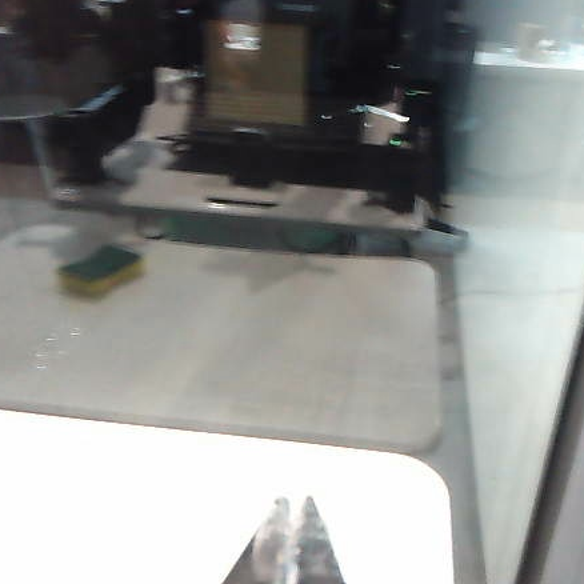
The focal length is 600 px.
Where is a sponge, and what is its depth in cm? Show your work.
Position in the image: (94, 276)
Edges: (64, 288), (136, 254)
Apparent size = √((136 - 64)² + (288 - 254)²) = 80 px
Physical size ≈ 12.0 cm
Distance = focal length · physical size / apparent size = 600 · 12.0 / 80 = 90.0 cm
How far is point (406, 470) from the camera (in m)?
0.601
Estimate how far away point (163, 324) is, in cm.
81.0
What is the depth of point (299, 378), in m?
0.724
